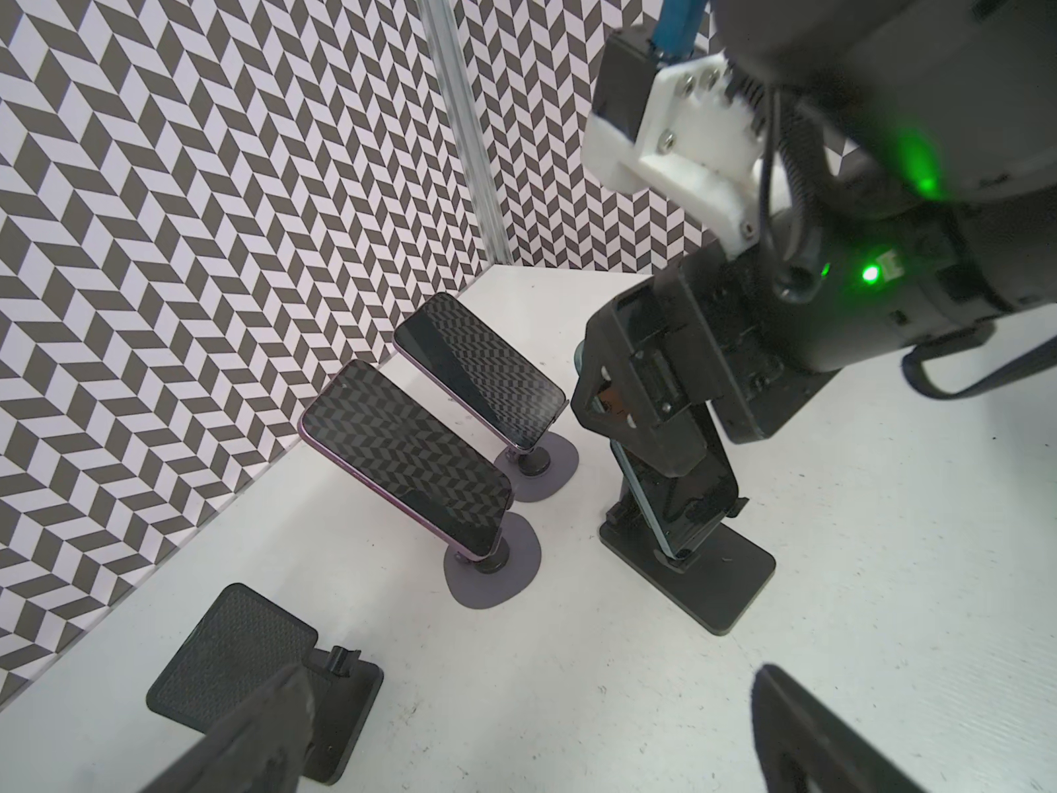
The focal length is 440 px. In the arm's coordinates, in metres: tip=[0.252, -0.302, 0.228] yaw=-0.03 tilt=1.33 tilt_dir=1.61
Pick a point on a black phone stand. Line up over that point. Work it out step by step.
Black phone stand: at (714, 582)
Going straight down, the gripper lands: below the picture
Offset right in the picture ≈ 0.088 m
Offset up in the picture ≈ 0.133 m
Picture right, in the arm's axes = (cos(yaw), sin(yaw)) = (cos(-0.03), sin(-0.03)) = (1.000, -0.030)
Picture up, in the arm's axes = (-sin(yaw), cos(yaw)) = (0.030, 1.000)
Move = offset right · picture right + offset up · picture up = 0.088 · (1.000, -0.030) + 0.133 · (0.030, 1.000) = (0.092, 0.130) m
New position = tip + move = (0.252, -0.302) + (0.092, 0.130) = (0.344, -0.172) m
Distance to move = √(0.092² + 0.130²) = 0.159 m
Lined up already (within 0.02 m)? 0.159 ≥ 0.02, so no
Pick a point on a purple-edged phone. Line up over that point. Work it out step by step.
Purple-edged phone: at (366, 425)
Going straight down, the gripper lands: below the picture
Offset right in the picture ≈ -0.117 m
Offset up in the picture ≈ 0.183 m
Picture right, in the arm's axes = (cos(yaw), sin(yaw)) = (cos(-0.03), sin(-0.03)) = (1.000, -0.030)
Picture up, in the arm's axes = (-sin(yaw), cos(yaw)) = (0.030, 1.000)
Move = offset right · picture right + offset up · picture up = -0.117 · (1.000, -0.030) + 0.183 · (0.030, 1.000) = (-0.112, 0.187) m
New position = tip + move = (0.252, -0.302) + (-0.112, 0.187) = (0.140, -0.115) m
Distance to move = √((-0.112)² + 0.187²) = 0.218 m
Lined up already (within 0.02 m)? 0.218 ≥ 0.02, so no
